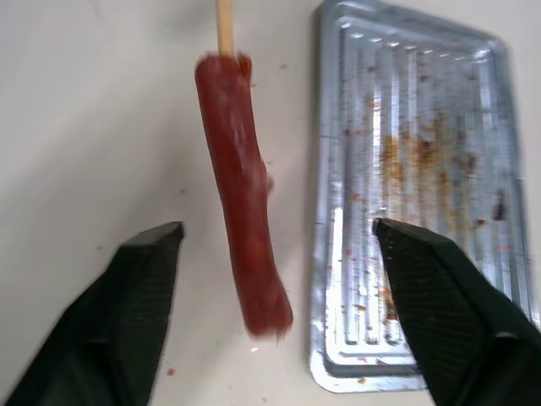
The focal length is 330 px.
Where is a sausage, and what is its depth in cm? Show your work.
Position in the image: (221, 118)
Endpoints: (221, 199), (268, 191)
Size in the image = √((268 - 221)² + (199 - 191)²) = 48 px
Physical size ≈ 1.5 cm
Distance = focal length · physical size / size in the image = 330 · 1.5 / 48 = 10.3 cm
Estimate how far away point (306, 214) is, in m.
0.19
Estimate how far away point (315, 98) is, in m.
0.20
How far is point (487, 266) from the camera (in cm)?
20.0
